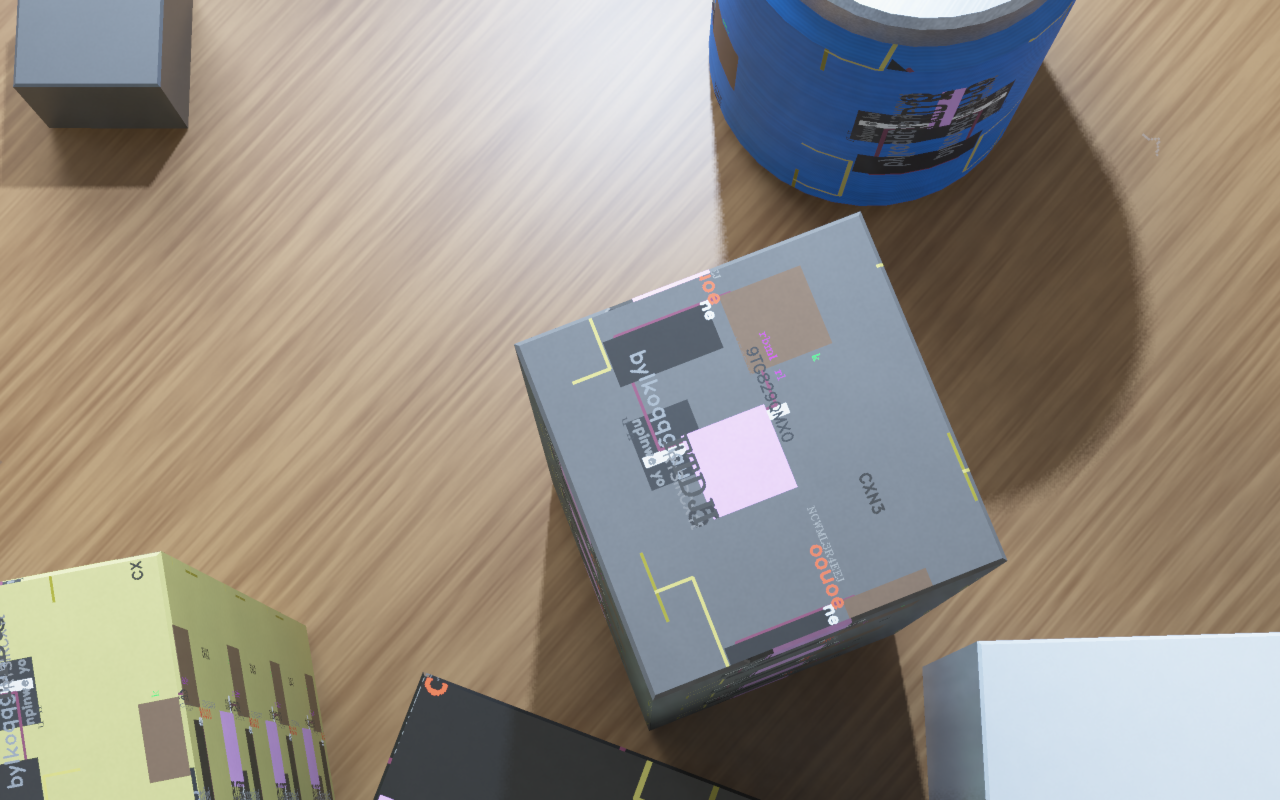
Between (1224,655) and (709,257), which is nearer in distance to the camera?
(1224,655)

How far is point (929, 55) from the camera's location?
0.496 m

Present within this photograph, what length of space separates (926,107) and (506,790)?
0.183 m

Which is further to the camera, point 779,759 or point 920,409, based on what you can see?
point 779,759

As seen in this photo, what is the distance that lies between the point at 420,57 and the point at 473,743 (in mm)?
205

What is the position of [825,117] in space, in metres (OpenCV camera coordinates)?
(0.044, -0.068, 0.543)

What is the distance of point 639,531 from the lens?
413mm

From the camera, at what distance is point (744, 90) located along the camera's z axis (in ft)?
1.874

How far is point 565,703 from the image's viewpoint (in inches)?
23.36

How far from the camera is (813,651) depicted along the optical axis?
483 mm

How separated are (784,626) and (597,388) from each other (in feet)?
0.181

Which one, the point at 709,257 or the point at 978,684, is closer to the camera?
the point at 978,684

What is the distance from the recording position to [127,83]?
1.913 ft

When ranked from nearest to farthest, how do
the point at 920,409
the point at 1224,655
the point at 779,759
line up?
the point at 920,409
the point at 1224,655
the point at 779,759

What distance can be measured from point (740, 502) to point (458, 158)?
0.761 ft

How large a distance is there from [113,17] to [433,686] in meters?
0.199

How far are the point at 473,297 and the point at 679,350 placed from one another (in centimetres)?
20.1

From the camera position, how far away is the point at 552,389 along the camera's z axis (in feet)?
1.369

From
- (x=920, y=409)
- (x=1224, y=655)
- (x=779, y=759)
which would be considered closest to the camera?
(x=920, y=409)

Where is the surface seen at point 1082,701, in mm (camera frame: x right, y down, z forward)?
(96, 66, 494)

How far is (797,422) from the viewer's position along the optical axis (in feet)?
1.365

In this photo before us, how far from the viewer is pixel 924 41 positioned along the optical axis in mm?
488

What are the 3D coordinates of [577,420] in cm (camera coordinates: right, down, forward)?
(-1.1, 0.4, 41.6)
